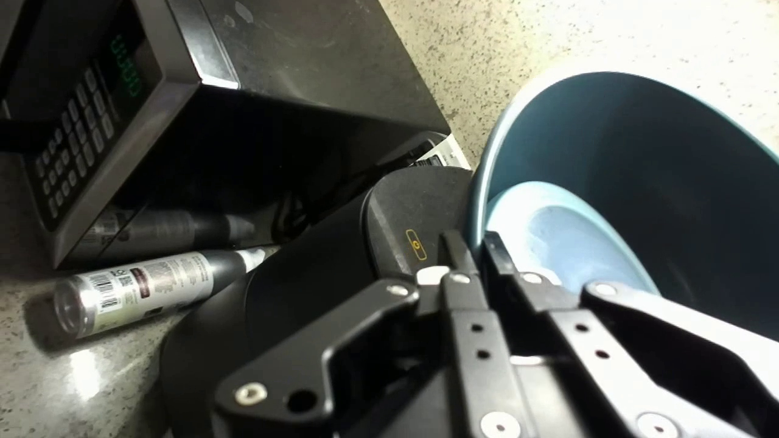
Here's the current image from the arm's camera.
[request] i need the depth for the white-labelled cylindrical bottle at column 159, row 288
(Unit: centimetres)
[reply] That's 40.8 centimetres.
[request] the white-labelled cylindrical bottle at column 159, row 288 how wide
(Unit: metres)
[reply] Around 0.050 metres across.
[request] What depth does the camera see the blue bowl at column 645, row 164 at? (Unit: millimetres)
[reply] The depth is 235 millimetres.
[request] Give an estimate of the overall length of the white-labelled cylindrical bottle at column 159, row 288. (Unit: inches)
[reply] Looks like 8.6 inches.
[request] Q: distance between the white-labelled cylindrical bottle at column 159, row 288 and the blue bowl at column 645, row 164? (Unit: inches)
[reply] ~15.7 inches
